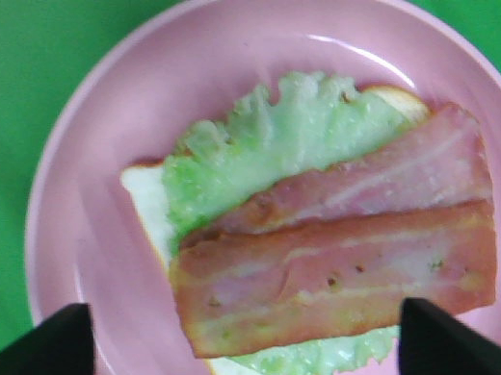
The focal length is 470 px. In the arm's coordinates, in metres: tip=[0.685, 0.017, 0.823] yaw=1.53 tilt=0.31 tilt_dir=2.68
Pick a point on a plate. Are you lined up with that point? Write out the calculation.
Plate: at (182, 67)
Going straight down, the gripper lands at: (222, 281)
Error right in the image ≈ -0.015 m
Error up in the image ≈ 0.081 m
Image right, in the arm's axes = (cos(yaw), sin(yaw)) = (cos(1.53), sin(1.53)) = (0.041, 0.999)
Image up, in the arm's axes = (-sin(yaw), cos(yaw)) = (-0.999, 0.041)
Move = error right × image right + error up × image up = -0.015 × (0.041, 0.999) + 0.081 × (-0.999, 0.041) = (-0.082, -0.012) m
Goal = tip + move = (0.685, 0.017) + (-0.082, -0.012) = (0.603, 0.005) m
Length of the move = √((-0.082)² + (-0.012)²) = 0.083 m
Lined up (within 0.02 m)? 0.083 ≥ 0.02, so no
